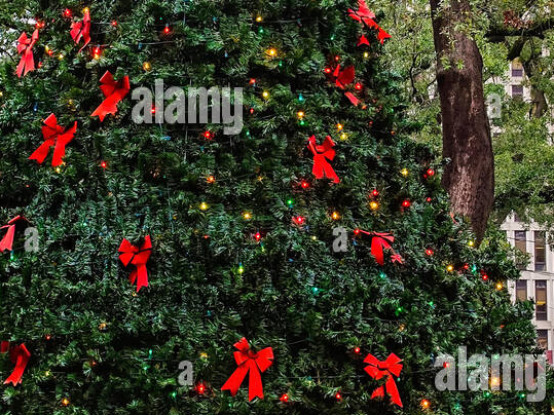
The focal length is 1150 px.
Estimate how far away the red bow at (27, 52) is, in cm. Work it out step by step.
Endpoints: (36, 21), (26, 74)
Actual span ≈ 35.8 cm
Span in pixels = √((36 − 26)² + (74 − 21)²) = 54 px
Depth = focal length × actual span / span in pixels = 1150 × 35.8 / 54 = 762.4 cm
